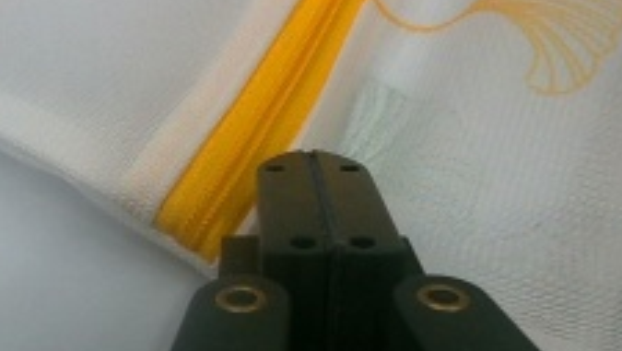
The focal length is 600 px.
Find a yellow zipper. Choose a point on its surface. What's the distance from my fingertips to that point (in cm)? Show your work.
Where the fingertips would meet: pixel (294, 198), depth ≈ 10.8 cm
Yellow zipper: pixel (205, 208), depth ≈ 10.3 cm
Forward = object depth − fingertip depth = 10.3 − 10.8 = -0.5 cm
Right of the fingertips ≈ -1.5 cm
Down from the fingertips ≈ 0.2 cm
Straight-line distance = √(forward² + right² + down²) = √((-0.5)² + (-1.5)² + 0.2²) = 1.6 cm
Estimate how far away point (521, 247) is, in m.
0.11
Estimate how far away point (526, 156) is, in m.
0.12
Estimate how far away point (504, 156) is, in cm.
11.9
